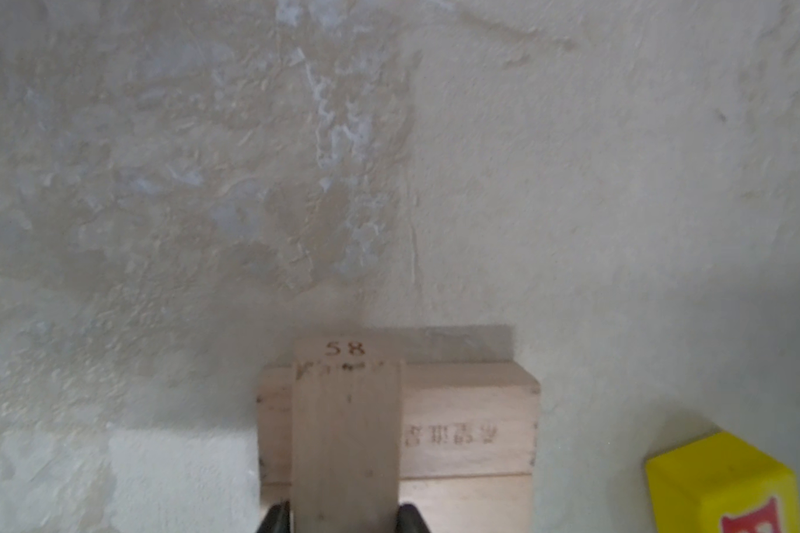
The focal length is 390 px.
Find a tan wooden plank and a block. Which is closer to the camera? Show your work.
Tan wooden plank: pixel (349, 370), depth ≈ 8.3 cm
Block: pixel (722, 491), depth ≈ 10.9 cm
Comparison: 8.3 < 10.9
Closer to the camera: tan wooden plank
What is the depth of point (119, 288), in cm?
10.8
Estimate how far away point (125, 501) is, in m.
0.12
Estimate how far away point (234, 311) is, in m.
0.11
